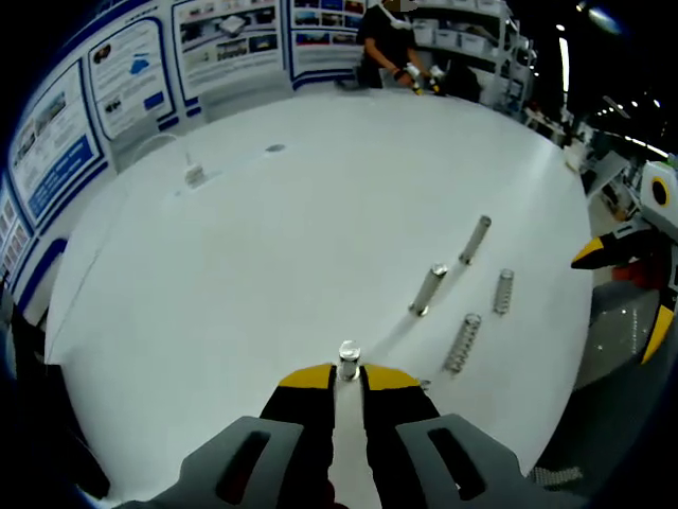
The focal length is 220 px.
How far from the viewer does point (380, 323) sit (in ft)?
0.579

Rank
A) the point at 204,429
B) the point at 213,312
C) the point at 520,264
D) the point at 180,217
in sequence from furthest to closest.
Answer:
the point at 180,217 > the point at 520,264 > the point at 213,312 > the point at 204,429

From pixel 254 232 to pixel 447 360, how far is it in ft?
0.769

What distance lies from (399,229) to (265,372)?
0.648 feet

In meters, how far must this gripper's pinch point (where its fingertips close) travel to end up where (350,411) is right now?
0.052

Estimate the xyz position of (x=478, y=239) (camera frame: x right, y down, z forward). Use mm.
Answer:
(129, -20, 186)

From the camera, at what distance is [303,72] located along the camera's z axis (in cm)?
160.2

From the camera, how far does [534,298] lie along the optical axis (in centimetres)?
18.1

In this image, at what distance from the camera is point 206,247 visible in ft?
0.763

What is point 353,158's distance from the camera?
0.359m

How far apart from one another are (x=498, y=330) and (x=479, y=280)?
0.057 m

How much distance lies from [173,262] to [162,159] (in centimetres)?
53.1

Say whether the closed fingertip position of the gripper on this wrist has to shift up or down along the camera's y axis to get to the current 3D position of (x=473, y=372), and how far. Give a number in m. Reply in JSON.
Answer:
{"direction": "down", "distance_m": 0.033}

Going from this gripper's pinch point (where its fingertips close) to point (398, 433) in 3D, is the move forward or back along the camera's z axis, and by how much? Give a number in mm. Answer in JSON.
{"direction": "back", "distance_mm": 64}

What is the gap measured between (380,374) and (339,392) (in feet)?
0.232

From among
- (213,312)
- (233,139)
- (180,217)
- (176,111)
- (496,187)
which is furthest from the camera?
(176,111)

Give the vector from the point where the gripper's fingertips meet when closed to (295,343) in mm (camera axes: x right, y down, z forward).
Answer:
(-41, 7, 51)

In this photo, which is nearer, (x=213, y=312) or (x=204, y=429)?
(x=204, y=429)

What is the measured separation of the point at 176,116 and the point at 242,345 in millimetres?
2058

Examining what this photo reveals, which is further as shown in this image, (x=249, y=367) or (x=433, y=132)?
(x=433, y=132)

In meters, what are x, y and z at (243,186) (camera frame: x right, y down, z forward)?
(-0.155, -0.115, 0.314)

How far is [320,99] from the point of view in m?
0.770

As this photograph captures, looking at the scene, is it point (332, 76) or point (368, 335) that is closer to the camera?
point (368, 335)

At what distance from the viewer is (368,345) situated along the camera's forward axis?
0.165m

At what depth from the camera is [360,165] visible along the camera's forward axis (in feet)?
1.121

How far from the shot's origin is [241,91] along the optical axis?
2.259 feet

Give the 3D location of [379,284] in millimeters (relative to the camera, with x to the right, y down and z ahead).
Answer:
(34, 22, 201)
